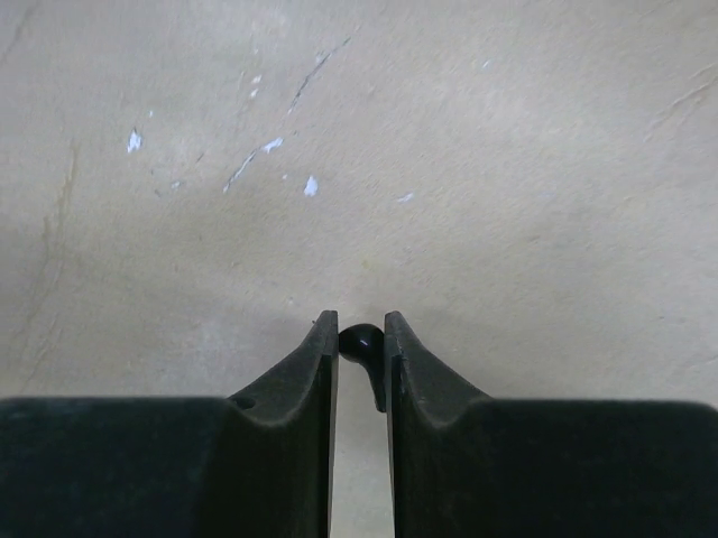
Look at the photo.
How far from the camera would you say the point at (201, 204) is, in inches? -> 6.8 inches
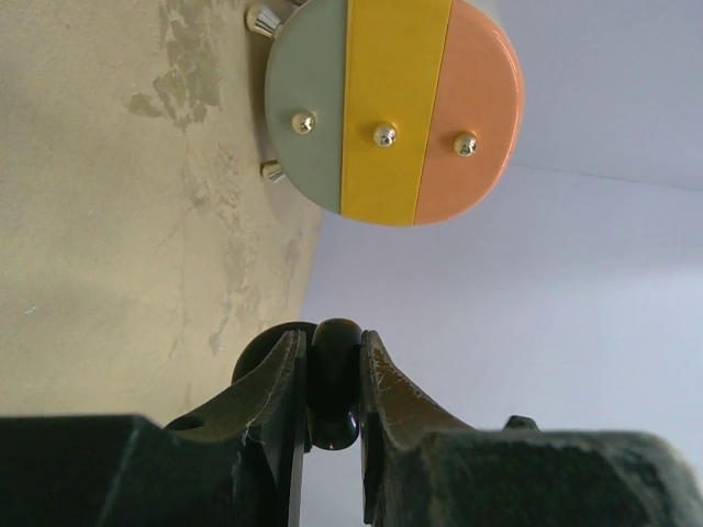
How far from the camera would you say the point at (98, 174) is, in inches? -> 9.2 inches
